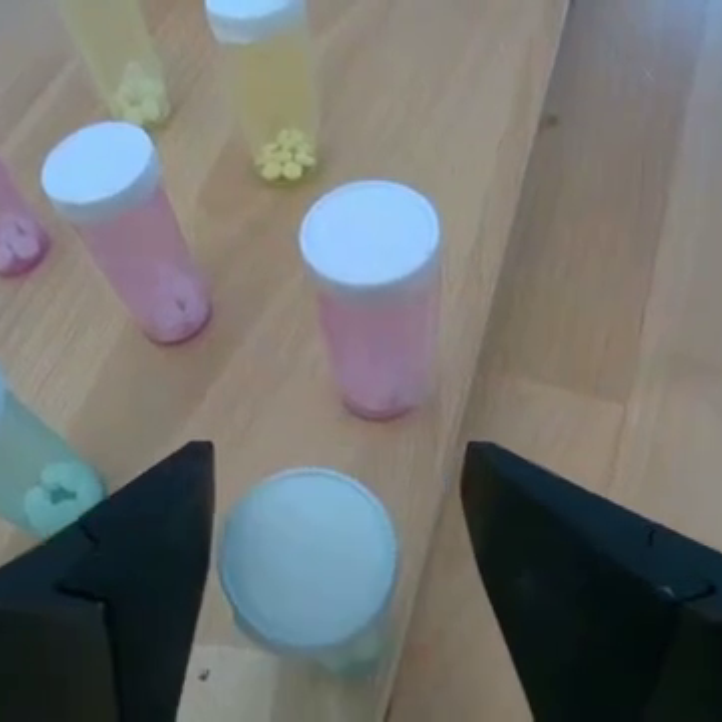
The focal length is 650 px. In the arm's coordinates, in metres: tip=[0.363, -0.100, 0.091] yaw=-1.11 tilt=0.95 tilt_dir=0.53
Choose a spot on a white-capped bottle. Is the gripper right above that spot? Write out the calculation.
White-capped bottle: at (311, 558)
Where the gripper would land: (336, 479)
Gap right in the picture ≈ -0.004 m
Gap up in the picture ≈ -0.016 m
Picture right, in the arm's axes = (cos(yaw), sin(yaw)) = (cos(-1.11), sin(-1.11)) = (0.445, -0.896)
Picture up, in the arm's axes = (-sin(yaw), cos(yaw)) = (0.896, 0.445)
Move = gap right × picture right + gap up × picture up = -0.004 × (0.445, -0.896) + (-0.016) × (0.896, 0.445) = (-0.016, -0.004) m
Goal = tip + move = (0.363, -0.100) + (-0.016, -0.004) = (0.347, -0.104) m
Distance to move = √((-0.016)² + (-0.004)²) = 0.016 m
Lined up (within 0.02 m)? 0.016 < 0.02, so yes
